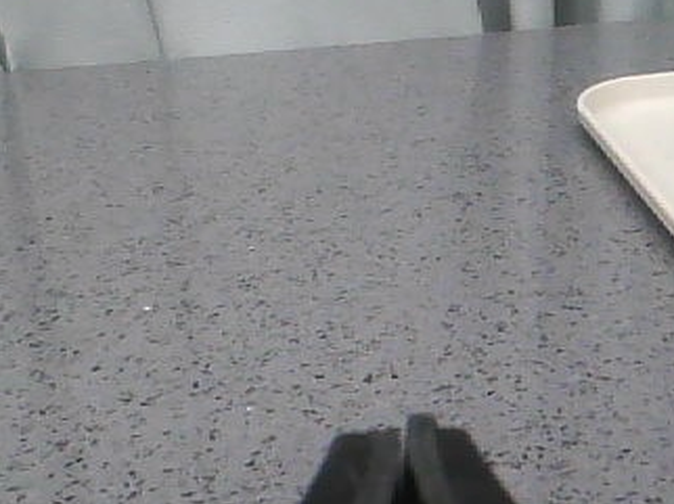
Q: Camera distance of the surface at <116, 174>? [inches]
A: About 17.2 in
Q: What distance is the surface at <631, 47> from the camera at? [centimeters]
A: About 55.0 cm
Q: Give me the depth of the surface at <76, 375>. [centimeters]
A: About 29.2 cm
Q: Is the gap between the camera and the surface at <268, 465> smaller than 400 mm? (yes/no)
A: Yes
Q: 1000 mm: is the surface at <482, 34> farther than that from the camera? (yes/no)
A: No
